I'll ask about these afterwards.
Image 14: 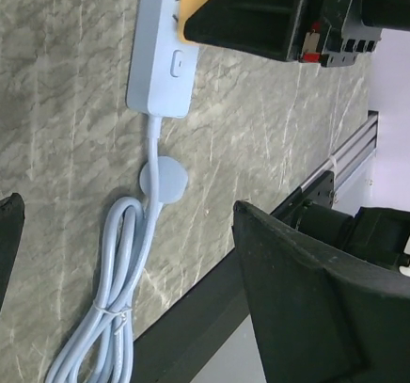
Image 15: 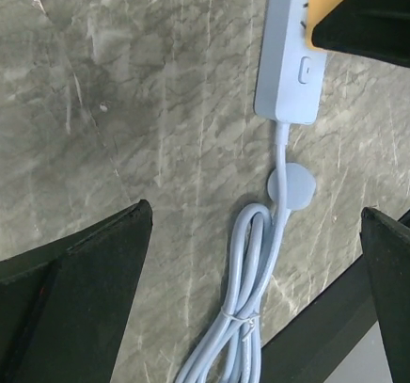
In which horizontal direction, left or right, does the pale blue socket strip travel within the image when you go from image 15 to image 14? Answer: left
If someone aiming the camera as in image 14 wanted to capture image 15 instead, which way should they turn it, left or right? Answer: left
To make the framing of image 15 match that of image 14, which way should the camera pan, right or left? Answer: right
